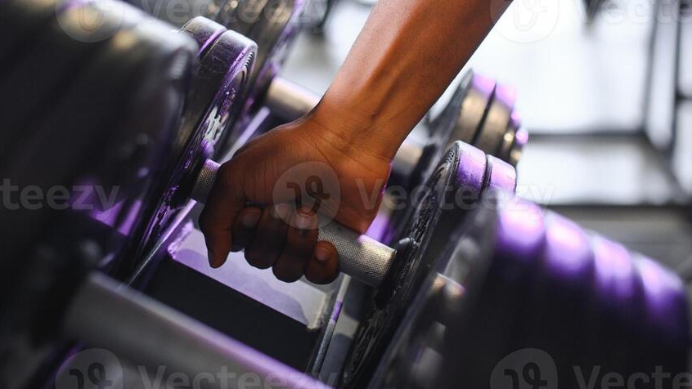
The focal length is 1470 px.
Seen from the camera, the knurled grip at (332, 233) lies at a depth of 87.1 cm.
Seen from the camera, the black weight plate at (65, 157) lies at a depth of 67.1 cm.
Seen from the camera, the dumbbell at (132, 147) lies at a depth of 70.5 cm.
